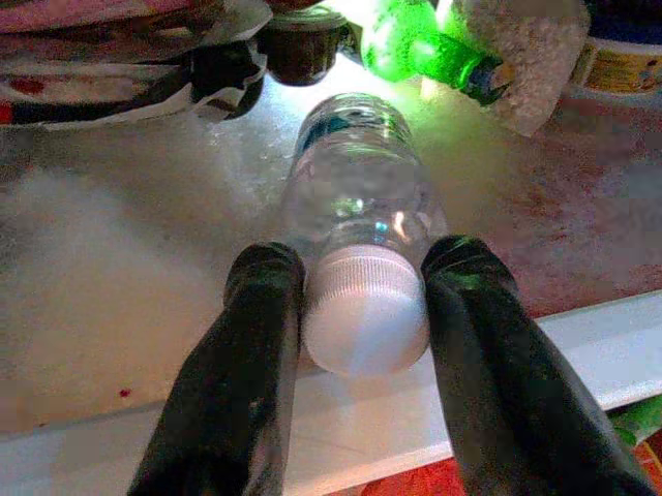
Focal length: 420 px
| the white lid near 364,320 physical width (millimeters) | 25 |
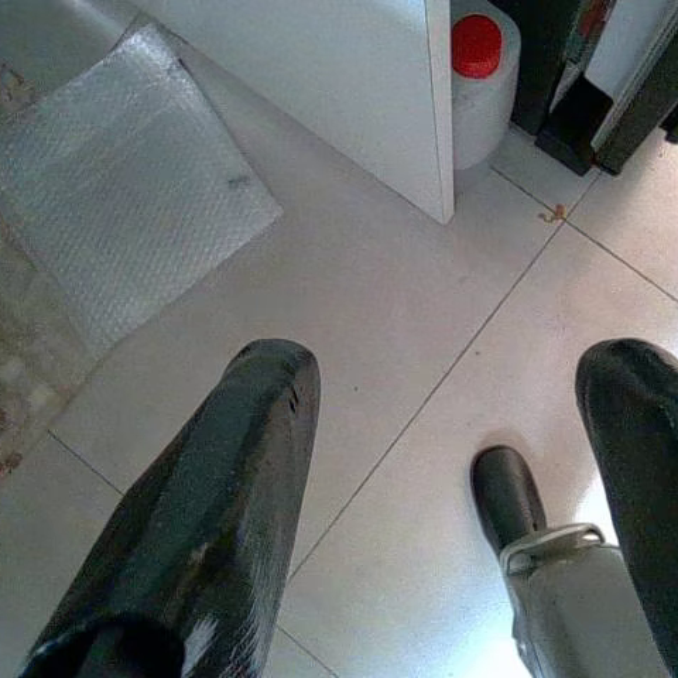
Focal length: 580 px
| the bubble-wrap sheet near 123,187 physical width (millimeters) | 281 |
